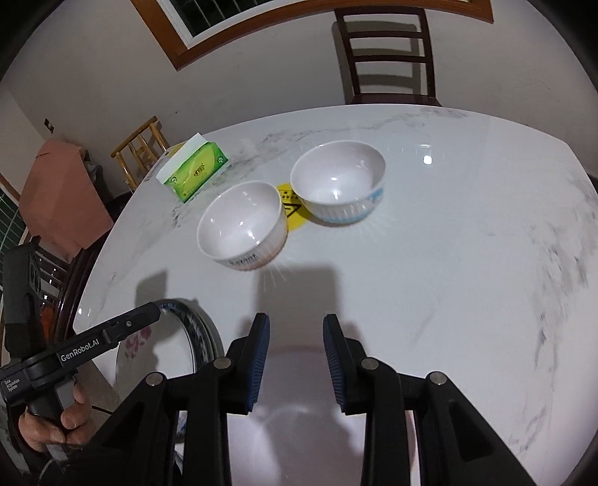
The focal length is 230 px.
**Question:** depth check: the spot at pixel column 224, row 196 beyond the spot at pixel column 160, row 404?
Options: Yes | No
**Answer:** Yes

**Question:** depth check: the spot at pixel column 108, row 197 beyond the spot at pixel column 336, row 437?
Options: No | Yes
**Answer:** Yes

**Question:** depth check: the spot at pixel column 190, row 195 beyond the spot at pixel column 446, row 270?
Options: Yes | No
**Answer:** Yes

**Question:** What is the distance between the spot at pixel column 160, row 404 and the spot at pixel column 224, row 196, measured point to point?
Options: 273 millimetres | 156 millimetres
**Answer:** 273 millimetres

